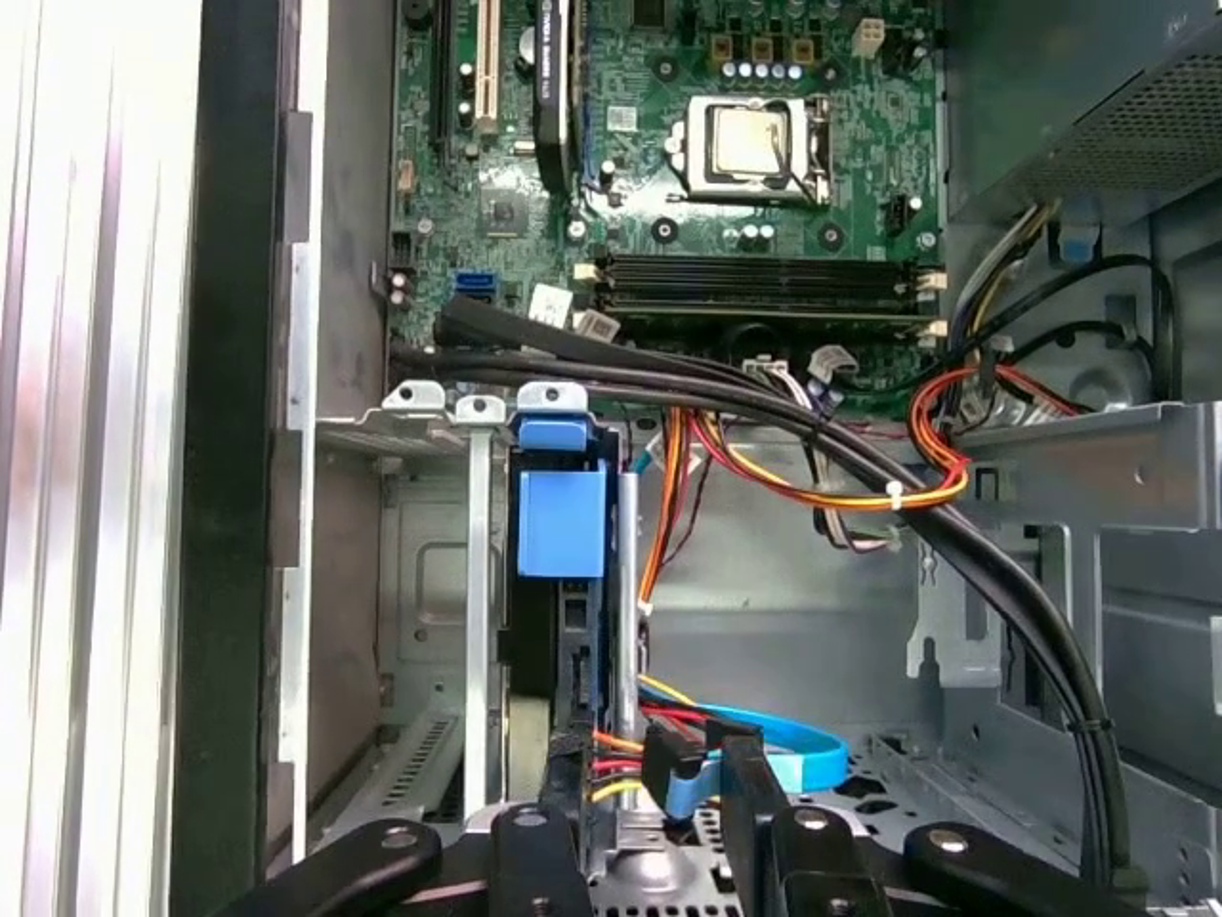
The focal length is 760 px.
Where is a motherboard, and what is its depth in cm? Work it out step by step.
Location: (707, 172)
Opposite edges: (392, 186), (938, 186)
Apparent size = 938 − 392 = 546 px
True size ≈ 24.4 cm
Depth = focal length × true size ÷ apparent size = 760 × 24.4 ÷ 546 = 34.0 cm
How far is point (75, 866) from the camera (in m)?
0.33
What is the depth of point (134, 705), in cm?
33.2
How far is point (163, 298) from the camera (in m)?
0.34
